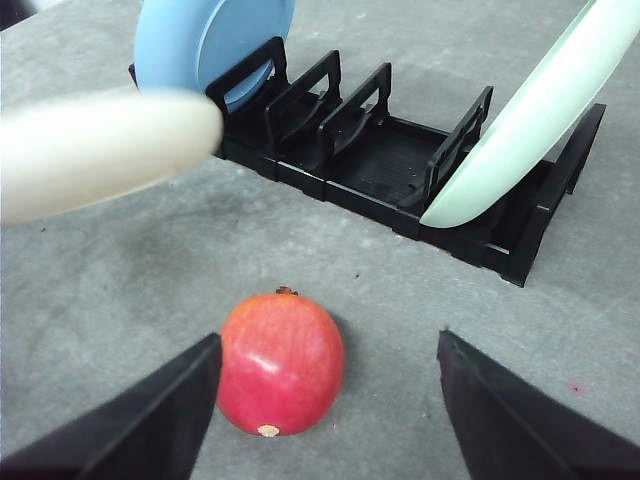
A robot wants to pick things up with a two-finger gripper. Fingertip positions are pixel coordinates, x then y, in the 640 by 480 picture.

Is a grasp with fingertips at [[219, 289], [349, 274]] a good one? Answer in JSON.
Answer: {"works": false, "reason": "misses"}

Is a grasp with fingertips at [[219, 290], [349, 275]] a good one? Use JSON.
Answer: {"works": false, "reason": "misses"}

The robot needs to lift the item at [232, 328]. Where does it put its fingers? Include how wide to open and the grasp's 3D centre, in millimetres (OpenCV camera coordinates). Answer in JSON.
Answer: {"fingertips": [[208, 402], [350, 332]], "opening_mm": 90, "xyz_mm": [-27, 74, 263]}

